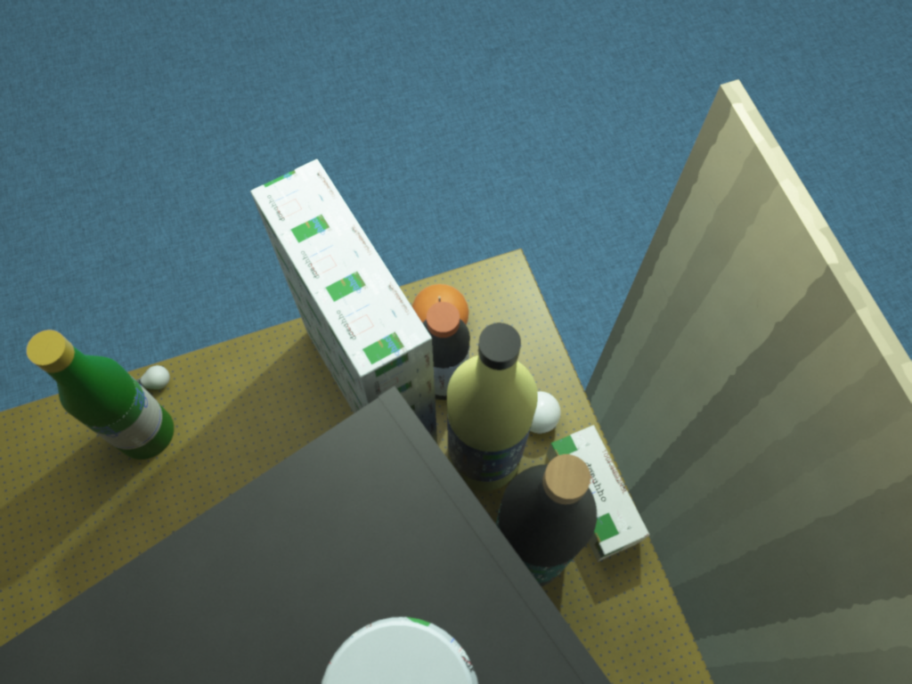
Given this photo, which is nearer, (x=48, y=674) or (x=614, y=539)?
(x=48, y=674)

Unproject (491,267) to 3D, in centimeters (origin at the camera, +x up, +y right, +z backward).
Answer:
(8.5, 4.0, -94.5)

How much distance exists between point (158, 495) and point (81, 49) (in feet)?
5.17

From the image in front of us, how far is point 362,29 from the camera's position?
2.04 metres

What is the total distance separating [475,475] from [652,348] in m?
0.52

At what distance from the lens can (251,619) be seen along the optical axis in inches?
20.76

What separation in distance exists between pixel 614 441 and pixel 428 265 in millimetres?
550

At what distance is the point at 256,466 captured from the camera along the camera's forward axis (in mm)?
853

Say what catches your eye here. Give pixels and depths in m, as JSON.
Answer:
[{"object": "bottle", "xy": [446, 344], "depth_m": 0.764}]

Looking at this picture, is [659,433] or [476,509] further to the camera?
[659,433]

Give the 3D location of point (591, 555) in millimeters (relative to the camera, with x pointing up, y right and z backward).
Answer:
(-212, 135, -820)

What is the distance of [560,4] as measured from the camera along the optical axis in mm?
2074

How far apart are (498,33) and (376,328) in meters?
1.62

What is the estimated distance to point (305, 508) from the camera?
55.5 centimetres

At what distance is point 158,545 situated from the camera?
54.5 centimetres

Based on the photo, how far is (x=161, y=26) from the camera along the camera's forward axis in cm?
203.9

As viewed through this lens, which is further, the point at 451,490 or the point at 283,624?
the point at 451,490

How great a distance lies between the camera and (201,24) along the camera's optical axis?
204.2cm
